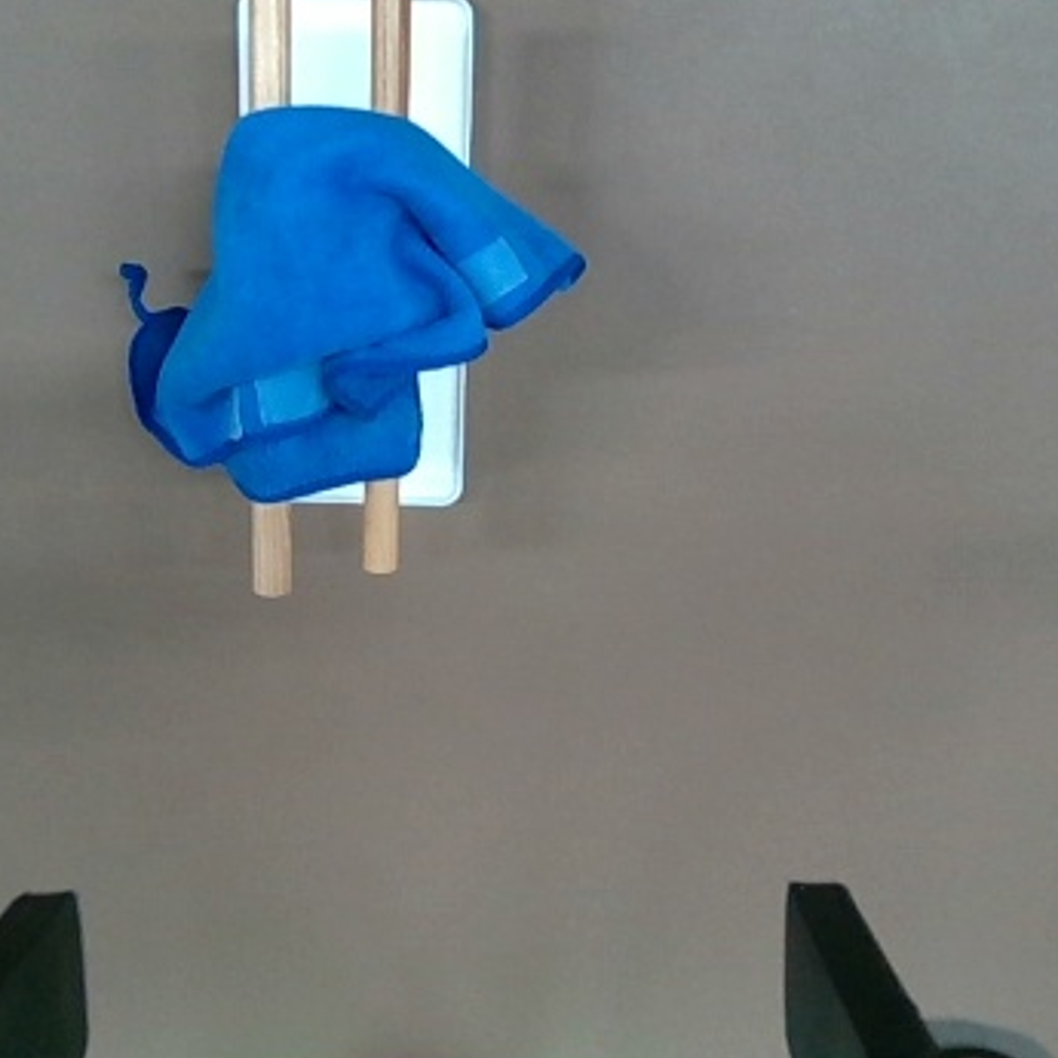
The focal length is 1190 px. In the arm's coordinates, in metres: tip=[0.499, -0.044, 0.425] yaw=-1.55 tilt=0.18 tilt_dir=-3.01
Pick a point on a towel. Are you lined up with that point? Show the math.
Towel: at (372, 262)
Where the gripper would land: (475, 355)
Offset right in the picture ≈ -0.032 m
Offset up in the picture ≈ 0.062 m
Picture right, in the arm's axes = (cos(yaw), sin(yaw)) = (cos(-1.55), sin(-1.55)) = (0.021, -1.000)
Picture up, in the arm's axes = (-sin(yaw), cos(yaw)) = (1.000, 0.021)
Move = offset right · picture right + offset up · picture up = -0.032 · (0.021, -1.000) + 0.062 · (1.000, 0.021) = (0.061, 0.033) m
Goal = tip + move = (0.499, -0.044) + (0.061, 0.033) = (0.560, -0.011) m
Distance to move = √(0.061² + 0.033²) = 0.069 m
Lined up (within 0.02 m)? 0.069 ≥ 0.02, so no
